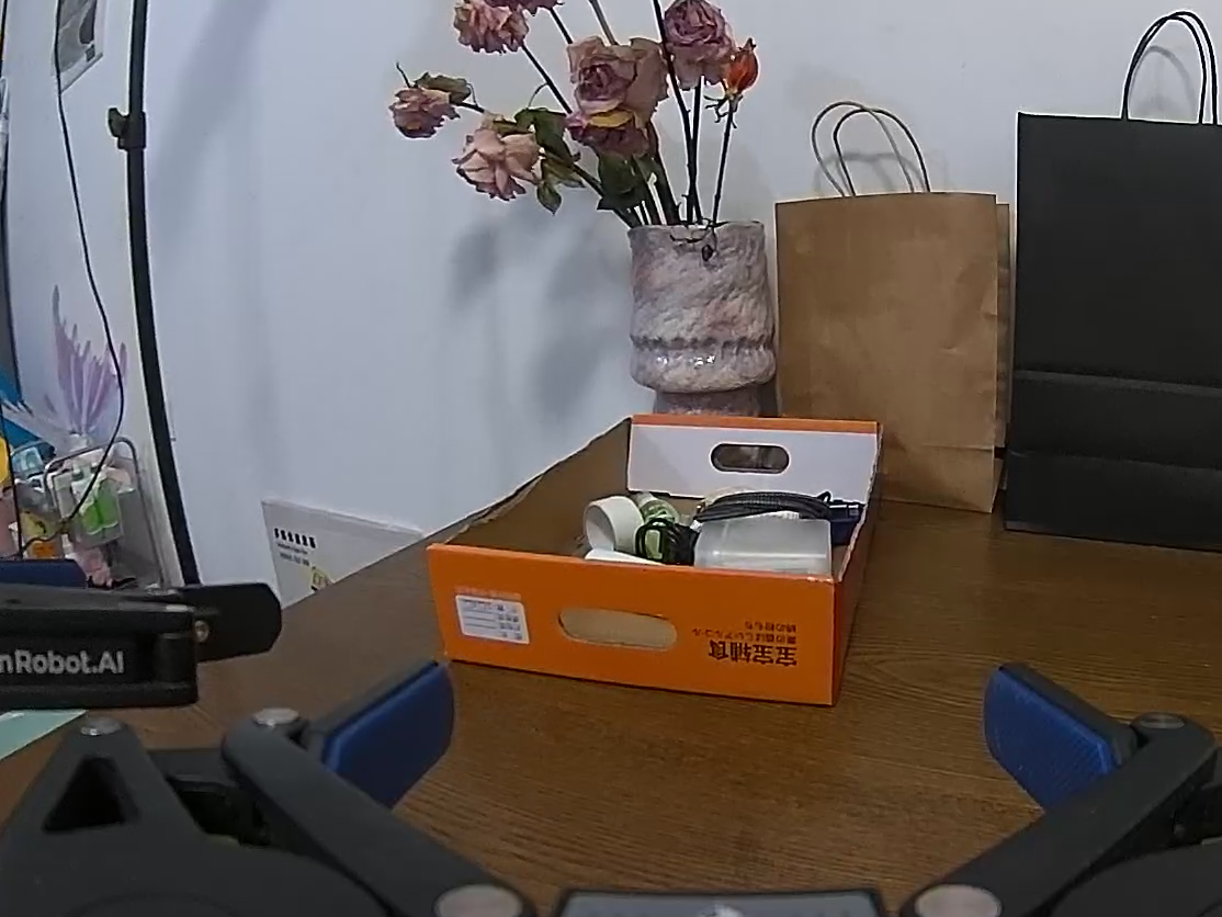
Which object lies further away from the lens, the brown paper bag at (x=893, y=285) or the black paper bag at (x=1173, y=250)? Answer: the brown paper bag
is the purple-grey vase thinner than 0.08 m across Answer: no
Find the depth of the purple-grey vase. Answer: 0.697 m
